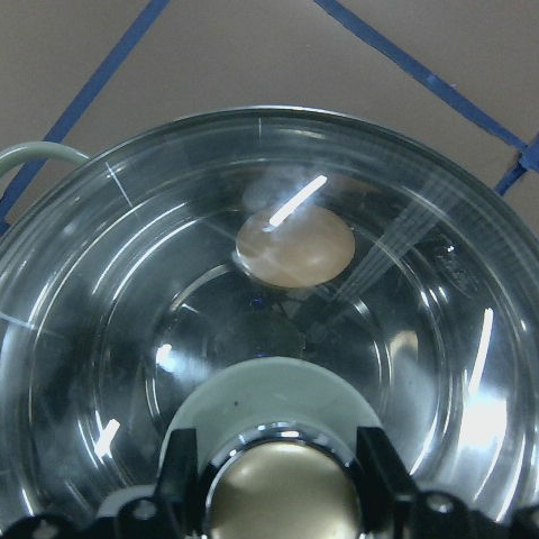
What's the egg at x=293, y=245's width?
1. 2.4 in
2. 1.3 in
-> 1
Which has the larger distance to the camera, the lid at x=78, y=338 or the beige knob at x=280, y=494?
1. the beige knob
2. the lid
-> 2
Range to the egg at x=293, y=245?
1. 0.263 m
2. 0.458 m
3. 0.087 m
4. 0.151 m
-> 1
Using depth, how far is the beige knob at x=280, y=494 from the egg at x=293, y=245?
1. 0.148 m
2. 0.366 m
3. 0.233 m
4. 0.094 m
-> 1
